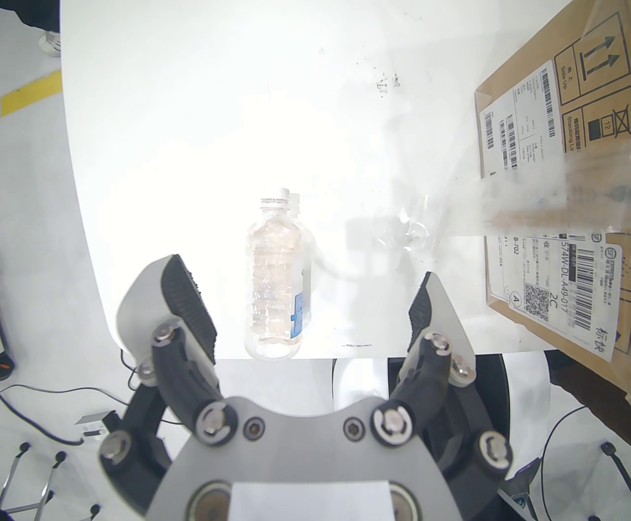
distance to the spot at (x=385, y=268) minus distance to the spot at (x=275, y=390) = -0.80 meters
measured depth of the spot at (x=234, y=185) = 0.28 meters
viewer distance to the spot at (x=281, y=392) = 1.07 meters
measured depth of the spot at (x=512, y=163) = 0.19 meters
